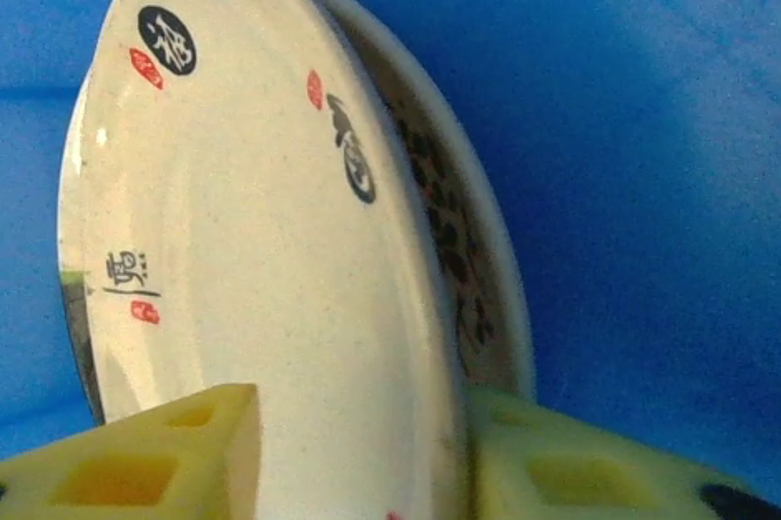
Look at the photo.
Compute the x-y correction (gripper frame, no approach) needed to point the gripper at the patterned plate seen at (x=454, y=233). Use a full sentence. It's 1.5 cm right and 2.4 cm up in the gripper's frame.
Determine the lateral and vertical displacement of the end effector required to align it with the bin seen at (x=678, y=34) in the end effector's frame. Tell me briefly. Roughly 4.5 cm right and 5.0 cm up.
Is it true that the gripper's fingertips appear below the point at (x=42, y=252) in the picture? Yes.
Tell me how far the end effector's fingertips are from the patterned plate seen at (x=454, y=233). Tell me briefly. The patterned plate seen at (x=454, y=233) is 3.0 cm away.
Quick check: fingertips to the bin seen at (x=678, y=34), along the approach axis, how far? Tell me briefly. 2.1 cm or so.
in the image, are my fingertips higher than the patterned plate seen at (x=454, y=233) No.
